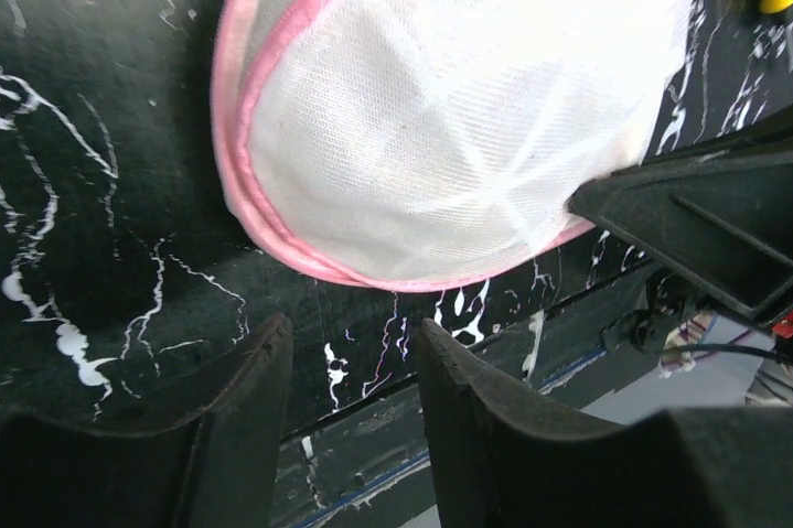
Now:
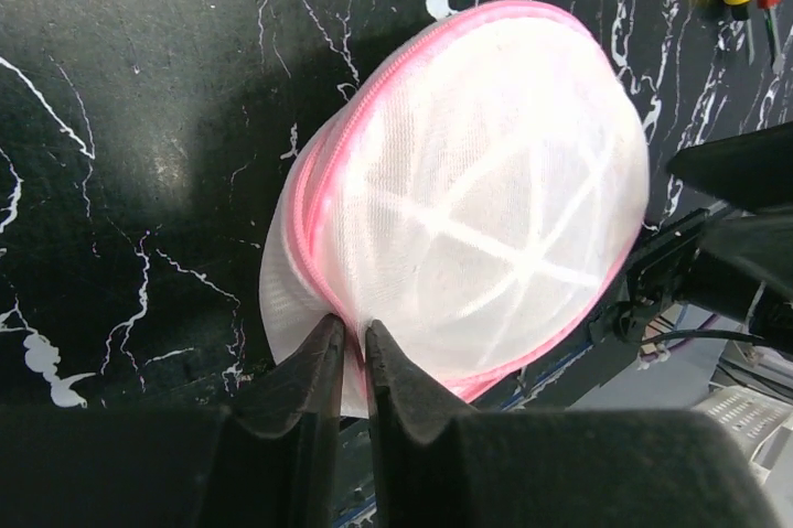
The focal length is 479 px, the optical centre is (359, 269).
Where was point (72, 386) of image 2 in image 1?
[97, 368]
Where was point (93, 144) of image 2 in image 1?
[115, 166]
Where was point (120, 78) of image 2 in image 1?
[139, 110]
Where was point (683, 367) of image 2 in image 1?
[714, 378]
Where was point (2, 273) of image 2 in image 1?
[40, 273]
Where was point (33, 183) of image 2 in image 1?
[66, 199]
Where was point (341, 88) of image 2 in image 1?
hidden
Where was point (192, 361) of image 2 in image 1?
[201, 351]
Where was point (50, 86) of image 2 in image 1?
[78, 119]
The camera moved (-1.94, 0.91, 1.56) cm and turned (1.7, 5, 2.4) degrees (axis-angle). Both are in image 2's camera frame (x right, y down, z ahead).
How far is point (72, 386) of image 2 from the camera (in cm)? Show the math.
In image 1: (97, 368)
Lens distortion: small
Corrected for the turn = (97, 368) rotated by (-1.7, -5, -2.4) degrees = (43, 401)
Disparity in x = 43 − 72 = -29 px
Pixels from centre = 43 − 359 = -316 px
Depth = (focal length × move right − pixels from centre × move ahead) / disparity = (479 × (-1.94) − (-316) × 1.56) / (-29) = (-929.26 − (-492.96)) / (-29) = -436.3 / (-29) = 15.0 cm
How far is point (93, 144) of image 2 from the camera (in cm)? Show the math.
In image 1: (115, 166)
Lens distortion: small
Corrected for the turn = (115, 166) rotated by (-1.7, -5, -2.4) degrees = (57, 188)
Disparity in y = 188 − 144 = 44 px
Pixels from centre = 188 − 269 = -81 px
Depth = (focal length × move down − pixels from centre × move ahead) / disparity = (479 × 0.91 − (-81) × 1.56) / 44 = (435.89 − (-126.36)) / 44 = 562.25 / 44 = 12.8 cm
